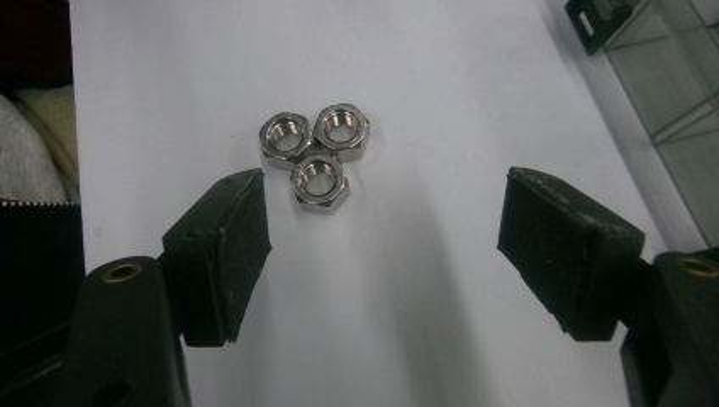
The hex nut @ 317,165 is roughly 2.2 centimetres across.
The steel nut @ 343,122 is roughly 2.3 centimetres across.
